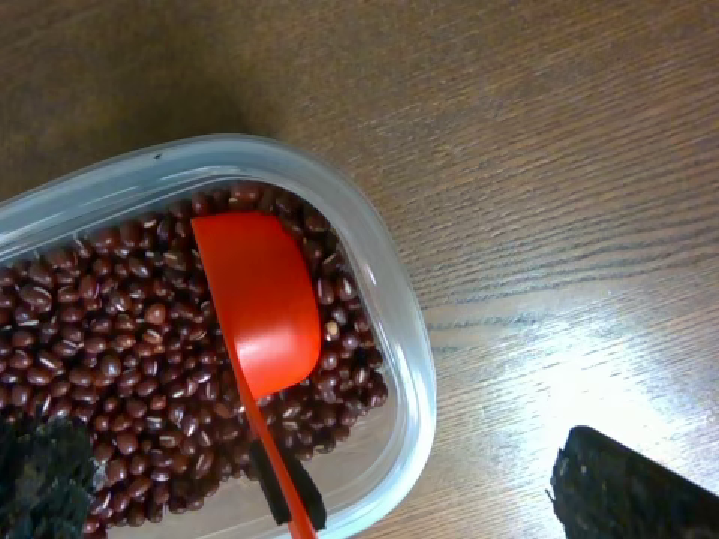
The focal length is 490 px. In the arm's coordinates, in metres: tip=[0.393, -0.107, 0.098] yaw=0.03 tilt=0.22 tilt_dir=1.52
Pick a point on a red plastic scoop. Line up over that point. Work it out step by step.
Red plastic scoop: at (256, 276)
Spot straight below the gripper: (328, 339)
Offset right in the picture ≈ -0.020 m
Offset up in the picture ≈ 0.022 m
Picture right, in the arm's axes = (cos(yaw), sin(yaw)) = (cos(0.03), sin(0.03)) = (1.000, 0.030)
Picture up, in the arm's axes = (-sin(yaw), cos(yaw)) = (-0.030, 1.000)
Move = offset right · picture right + offset up · picture up = -0.020 · (1.000, 0.030) + 0.022 · (-0.030, 1.000) = (-0.021, 0.021) m
Goal = tip + move = (0.393, -0.107) + (-0.021, 0.021) = (0.372, -0.086) m
Distance to move = √((-0.021)² + 0.021²) = 0.030 m
Lined up before the move (within 0.02 m)? 0.030 ≥ 0.02, so no
